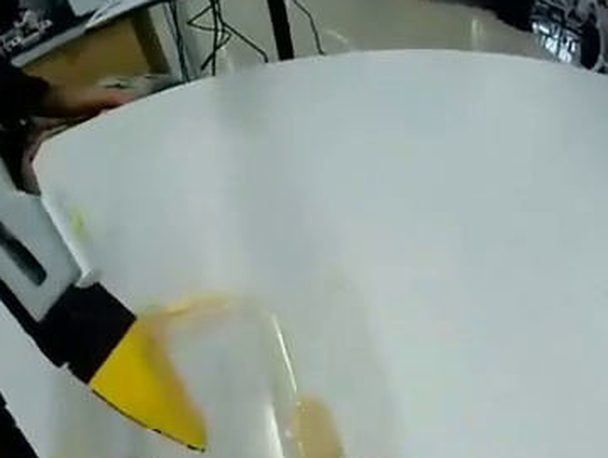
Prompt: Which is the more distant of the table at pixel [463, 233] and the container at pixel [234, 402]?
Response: The table

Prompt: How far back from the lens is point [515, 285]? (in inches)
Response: ~9.0 in

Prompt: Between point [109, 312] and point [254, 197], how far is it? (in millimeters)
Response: ~210 mm

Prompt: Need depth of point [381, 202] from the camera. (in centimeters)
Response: ~28.3 cm

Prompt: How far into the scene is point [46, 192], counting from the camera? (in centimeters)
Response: ~34.0 cm

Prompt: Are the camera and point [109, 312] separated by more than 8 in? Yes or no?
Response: No

